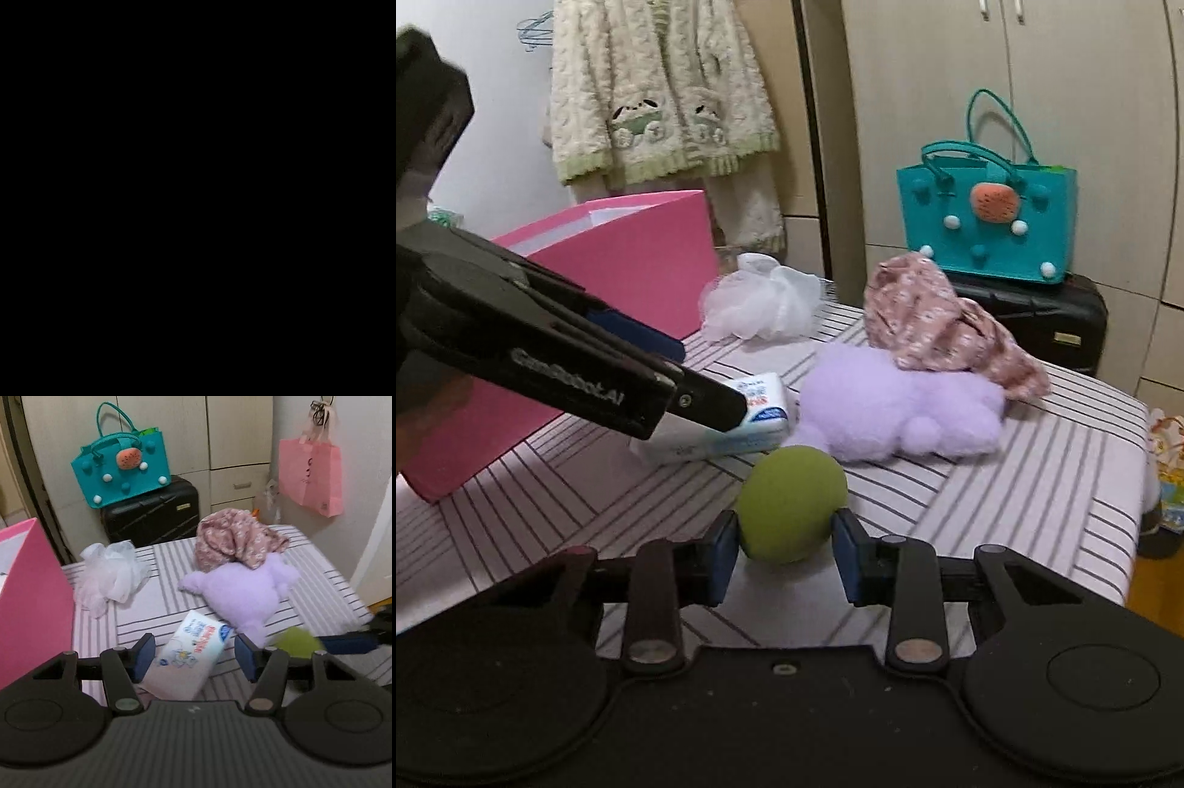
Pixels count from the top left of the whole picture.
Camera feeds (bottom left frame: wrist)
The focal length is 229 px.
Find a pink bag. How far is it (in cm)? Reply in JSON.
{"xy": [309, 477], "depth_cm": 69.4}
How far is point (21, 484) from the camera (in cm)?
73.5
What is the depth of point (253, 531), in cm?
20.0
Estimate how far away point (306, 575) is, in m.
0.251
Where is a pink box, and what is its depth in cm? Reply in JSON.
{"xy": [34, 592], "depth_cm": 15.0}
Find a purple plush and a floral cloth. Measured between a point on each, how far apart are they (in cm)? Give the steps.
Purple plush: pixel (245, 588), depth ≈ 19.8 cm
Floral cloth: pixel (233, 539), depth ≈ 20.9 cm
Gap in the image plane ≈ 4.6 cm
Depth gap = 20.9 − 19.8 = 1.1 cm
Straight-line distance = √(gap in the image plane² + depth gap²) = √(4.6² + 1.1²) = 4.7 cm
